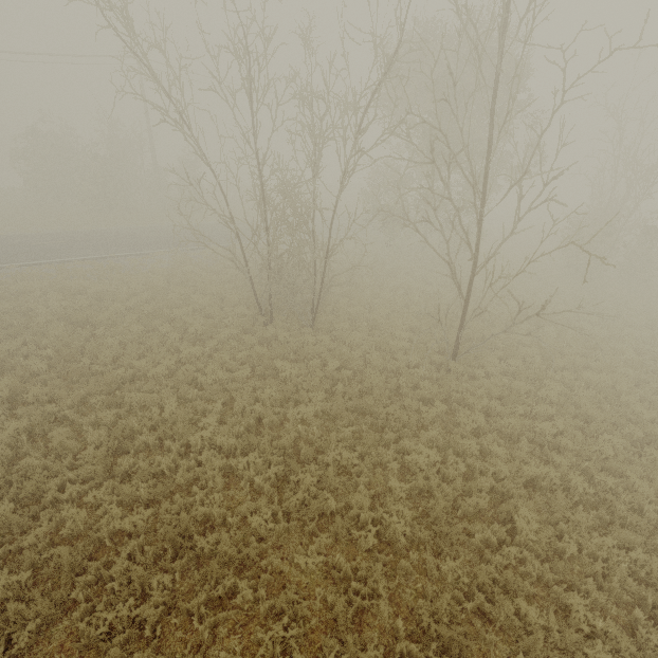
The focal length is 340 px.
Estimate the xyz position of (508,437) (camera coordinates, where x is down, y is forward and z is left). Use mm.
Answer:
(3199, 9914, -5287)

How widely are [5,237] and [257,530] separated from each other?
88.6 ft

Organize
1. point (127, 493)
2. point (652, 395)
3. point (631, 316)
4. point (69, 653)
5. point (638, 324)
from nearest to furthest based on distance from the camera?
point (69, 653), point (127, 493), point (652, 395), point (638, 324), point (631, 316)

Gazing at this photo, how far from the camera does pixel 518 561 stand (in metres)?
6.91

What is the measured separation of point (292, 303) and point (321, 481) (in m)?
7.28

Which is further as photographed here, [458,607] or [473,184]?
[473,184]

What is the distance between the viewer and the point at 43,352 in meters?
11.7

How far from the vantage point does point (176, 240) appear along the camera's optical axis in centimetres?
2413

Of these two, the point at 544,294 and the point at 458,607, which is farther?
the point at 544,294

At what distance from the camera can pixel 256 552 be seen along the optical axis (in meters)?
6.64

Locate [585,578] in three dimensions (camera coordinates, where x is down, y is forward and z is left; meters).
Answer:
(4.97, 6.69, -5.12)

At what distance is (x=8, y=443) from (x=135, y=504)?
3.87 m

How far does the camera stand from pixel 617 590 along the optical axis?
6325 mm

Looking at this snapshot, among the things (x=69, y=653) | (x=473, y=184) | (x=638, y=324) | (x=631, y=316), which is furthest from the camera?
(x=631, y=316)

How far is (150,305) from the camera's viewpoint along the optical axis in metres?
15.7

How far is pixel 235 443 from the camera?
8804 mm

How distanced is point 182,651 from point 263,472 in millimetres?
3209

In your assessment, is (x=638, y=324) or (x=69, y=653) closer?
(x=69, y=653)

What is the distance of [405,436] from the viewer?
9586 mm

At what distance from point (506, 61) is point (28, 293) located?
28483mm

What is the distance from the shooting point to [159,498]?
7520 mm
